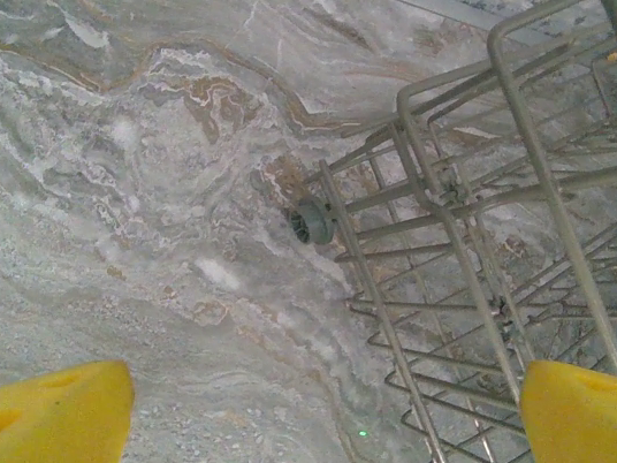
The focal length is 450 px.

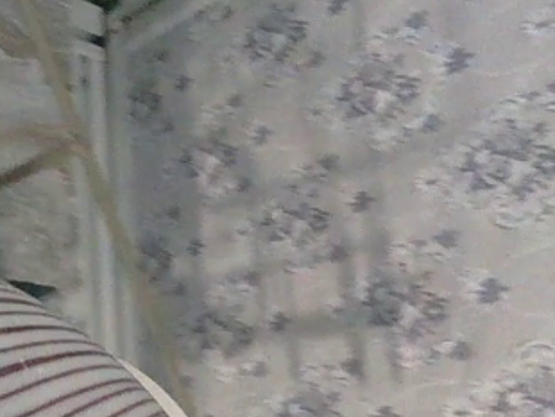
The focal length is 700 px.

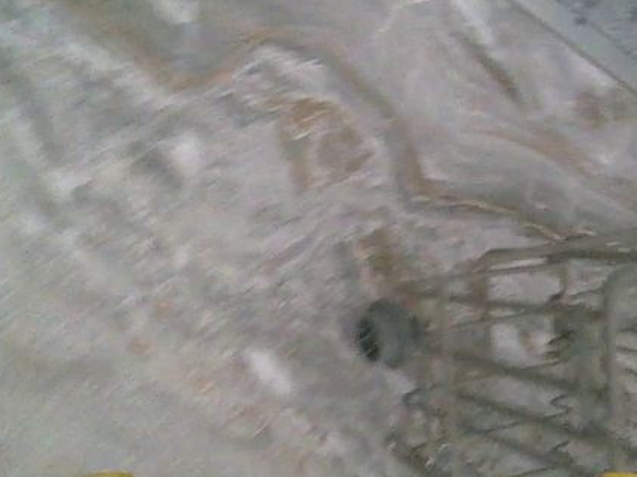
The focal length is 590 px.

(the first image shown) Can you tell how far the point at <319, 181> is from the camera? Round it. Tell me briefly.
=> Approximately 0.34 m.
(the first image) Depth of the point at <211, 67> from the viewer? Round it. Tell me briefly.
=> 0.32 m, roughly.
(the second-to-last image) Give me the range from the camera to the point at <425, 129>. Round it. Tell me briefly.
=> Estimated at 0.37 m.
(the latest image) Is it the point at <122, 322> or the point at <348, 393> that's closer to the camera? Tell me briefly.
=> Closer: the point at <122, 322>
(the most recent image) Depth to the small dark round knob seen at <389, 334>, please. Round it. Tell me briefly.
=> Somewhere near 0.28 m.
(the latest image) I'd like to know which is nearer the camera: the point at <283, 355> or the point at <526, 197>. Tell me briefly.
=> the point at <283, 355>
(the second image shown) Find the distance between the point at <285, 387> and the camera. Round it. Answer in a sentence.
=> The camera is 0.40 m from the point at <285, 387>.
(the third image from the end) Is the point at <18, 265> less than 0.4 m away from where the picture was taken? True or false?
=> True.
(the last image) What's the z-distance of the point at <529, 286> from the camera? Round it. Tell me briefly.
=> Approximately 0.37 m.
